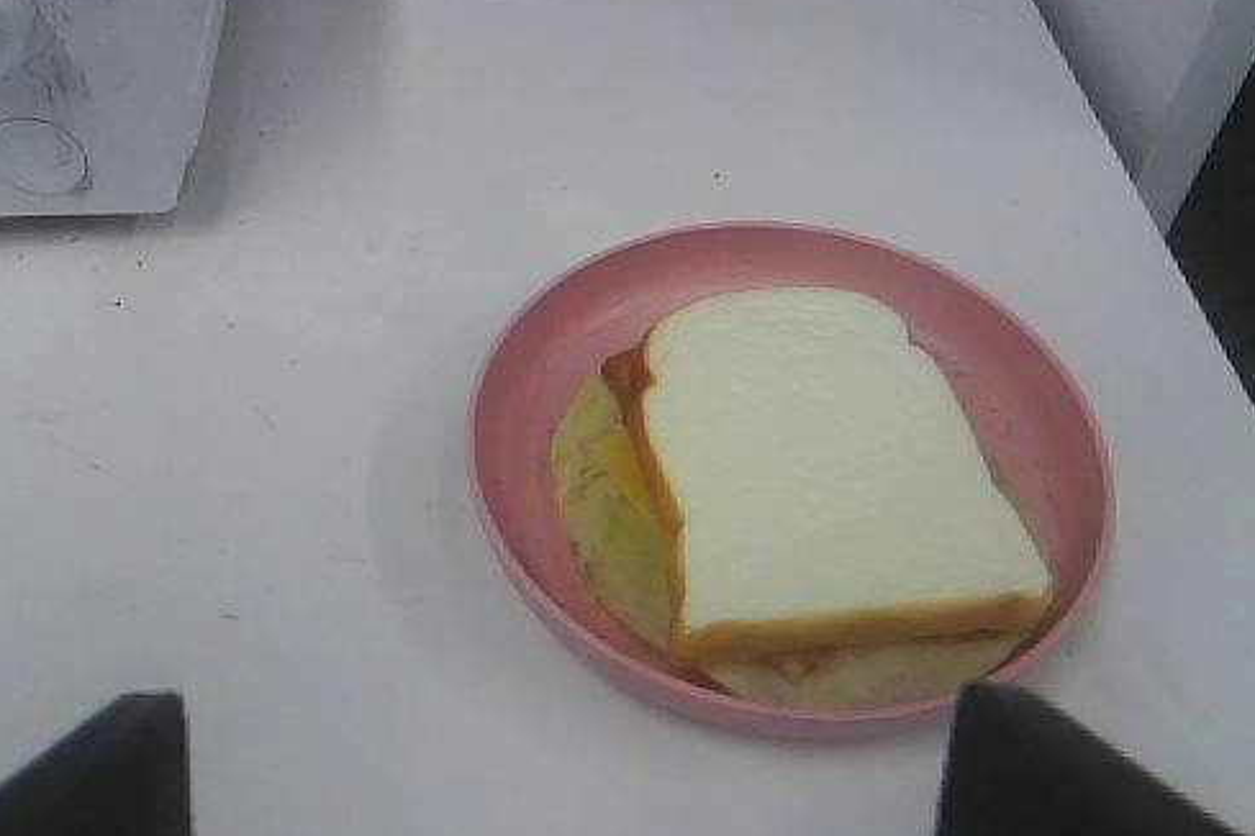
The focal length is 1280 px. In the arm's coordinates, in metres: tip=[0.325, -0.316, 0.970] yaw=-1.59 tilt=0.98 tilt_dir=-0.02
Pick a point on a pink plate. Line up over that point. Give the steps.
Pink plate: pixel (535, 373)
Where the gripper would land: below the image
Offset right in the image ≈ -0.003 m
Offset up in the image ≈ 0.239 m
Image right, in the arm's axes = (cos(yaw), sin(yaw)) = (cos(-1.59), sin(-1.59)) = (-0.019, -1.000)
Image up, in the arm's axes = (-sin(yaw), cos(yaw)) = (1.000, -0.019)
Move = offset right × image right + offset up × image up = -0.003 × (-0.019, -1.000) + 0.239 × (1.000, -0.019) = (0.239, -0.002) m
Target = tip + move = (0.325, -0.316) + (0.239, -0.002) = (0.564, -0.318) m
Distance to move = √(0.239² + (-0.002)²) = 0.239 m
Lined up before moving (within 0.02 m)? 0.239 ≥ 0.02, so no
